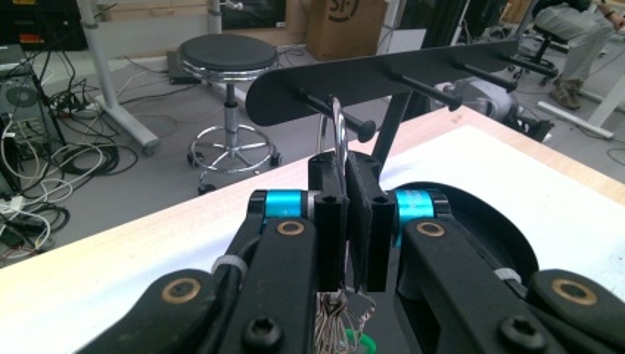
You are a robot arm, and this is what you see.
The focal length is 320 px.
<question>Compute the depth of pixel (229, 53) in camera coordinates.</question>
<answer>98.7 cm</answer>
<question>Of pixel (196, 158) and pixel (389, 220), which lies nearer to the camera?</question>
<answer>pixel (389, 220)</answer>
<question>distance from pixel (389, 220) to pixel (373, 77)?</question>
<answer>10.7 cm</answer>
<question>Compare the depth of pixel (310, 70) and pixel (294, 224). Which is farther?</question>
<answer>pixel (310, 70)</answer>
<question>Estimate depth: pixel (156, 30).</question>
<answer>146.2 cm</answer>
